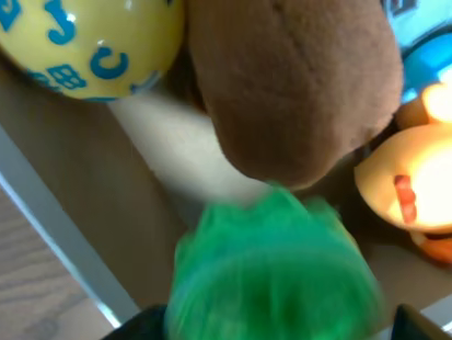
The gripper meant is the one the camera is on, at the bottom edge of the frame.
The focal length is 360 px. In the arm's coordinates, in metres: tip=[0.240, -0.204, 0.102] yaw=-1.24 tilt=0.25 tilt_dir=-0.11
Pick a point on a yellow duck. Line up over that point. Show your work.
Yellow duck: pixel (429, 177)
Going straight down, the gripper lands at: (270, 311)
Error right in the picture ≈ 0.067 m
Error up in the picture ≈ 0.031 m
Picture right, in the arm's axes = (cos(yaw), sin(yaw)) = (cos(-1.24), sin(-1.24)) = (0.325, -0.946)
Picture up, in the arm's axes = (-sin(yaw), cos(yaw)) = (0.946, 0.325)
Move = error right × picture right + error up × picture up = 0.067 × (0.325, -0.946) + 0.031 × (0.946, 0.325) = (0.051, -0.053) m
Target = tip + move = (0.240, -0.204) + (0.051, -0.053) = (0.291, -0.257) m
Length of the move = √(0.051² + (-0.053)²) = 0.074 m
Lined up before moving (within 0.02 m)? 0.074 ≥ 0.02, so no
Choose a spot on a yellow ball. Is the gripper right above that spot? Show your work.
Yellow ball: pixel (95, 47)
Going straight down, the gripper lands at: (270, 311)
Error right in the picture ≈ -0.050 m
Error up in the picture ≈ 0.073 m
Picture right, in the arm's axes = (cos(yaw), sin(yaw)) = (cos(-1.24), sin(-1.24)) = (0.325, -0.946)
Picture up, in the arm's axes = (-sin(yaw), cos(yaw)) = (0.946, 0.325)
Move = error right × picture right + error up × picture up = -0.050 × (0.325, -0.946) + 0.073 × (0.946, 0.325) = (0.053, 0.071) m
Target = tip + move = (0.240, -0.204) + (0.053, 0.071) = (0.293, -0.133) m
Length of the move = √(0.053² + 0.071²) = 0.089 m
Lined up (within 0.02 m)? 0.089 ≥ 0.02, so no
